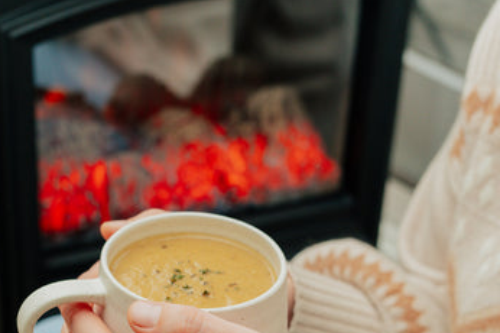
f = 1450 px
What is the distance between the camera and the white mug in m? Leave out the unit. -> 0.675
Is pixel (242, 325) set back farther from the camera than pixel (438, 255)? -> No
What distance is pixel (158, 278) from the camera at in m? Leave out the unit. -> 0.696
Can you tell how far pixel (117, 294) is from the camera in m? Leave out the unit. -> 0.677
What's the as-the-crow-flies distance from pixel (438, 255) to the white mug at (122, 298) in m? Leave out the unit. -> 0.296
